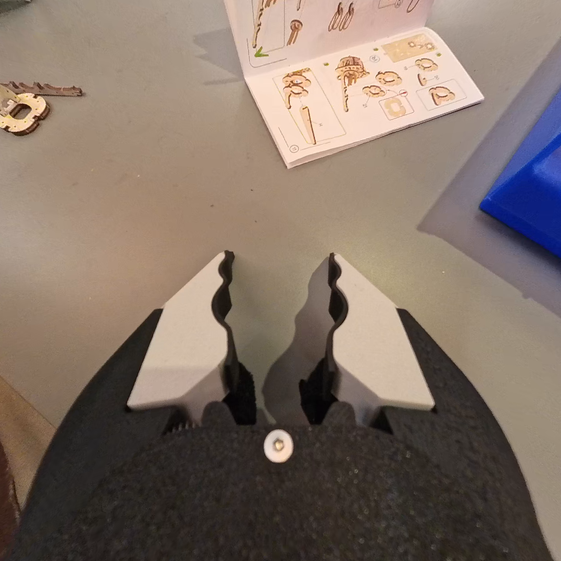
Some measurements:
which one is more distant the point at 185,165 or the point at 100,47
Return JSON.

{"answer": "point at 100,47"}

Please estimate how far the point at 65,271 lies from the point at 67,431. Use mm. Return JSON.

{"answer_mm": 133}

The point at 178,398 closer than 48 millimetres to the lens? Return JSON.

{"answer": false}

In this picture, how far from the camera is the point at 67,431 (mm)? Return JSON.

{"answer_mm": 56}

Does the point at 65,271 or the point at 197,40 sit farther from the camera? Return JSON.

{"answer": "point at 197,40"}

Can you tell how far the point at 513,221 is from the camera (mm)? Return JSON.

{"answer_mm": 151}

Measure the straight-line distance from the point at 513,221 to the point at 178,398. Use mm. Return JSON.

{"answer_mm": 206}

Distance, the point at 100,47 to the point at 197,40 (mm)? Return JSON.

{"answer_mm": 79}

